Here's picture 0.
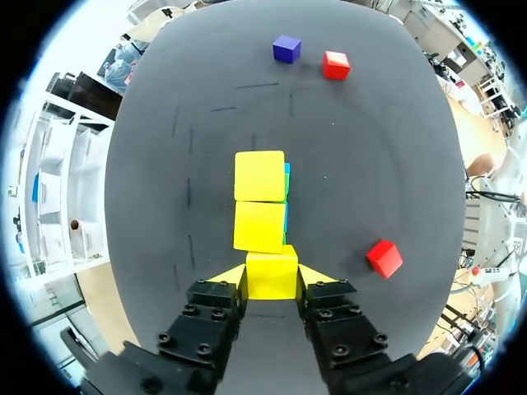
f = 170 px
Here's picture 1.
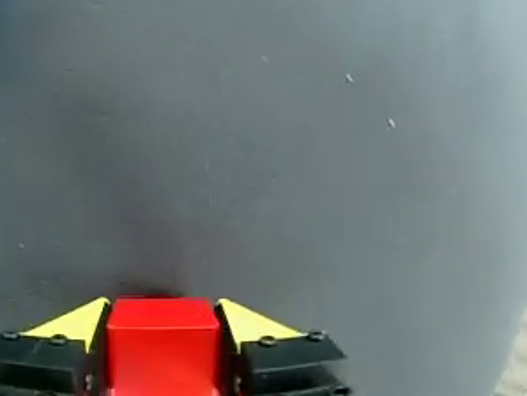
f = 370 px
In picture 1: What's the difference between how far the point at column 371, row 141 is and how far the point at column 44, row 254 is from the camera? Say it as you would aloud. four centimetres
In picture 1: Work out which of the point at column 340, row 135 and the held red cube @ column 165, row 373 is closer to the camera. the held red cube @ column 165, row 373
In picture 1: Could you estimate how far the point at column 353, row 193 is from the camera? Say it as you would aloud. fifteen centimetres
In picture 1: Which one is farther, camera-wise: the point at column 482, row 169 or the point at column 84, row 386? the point at column 482, row 169
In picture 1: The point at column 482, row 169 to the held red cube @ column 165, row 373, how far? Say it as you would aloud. eighteen centimetres
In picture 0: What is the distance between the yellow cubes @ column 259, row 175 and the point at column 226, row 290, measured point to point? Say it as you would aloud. seven centimetres
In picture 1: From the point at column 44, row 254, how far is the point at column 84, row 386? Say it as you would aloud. six centimetres
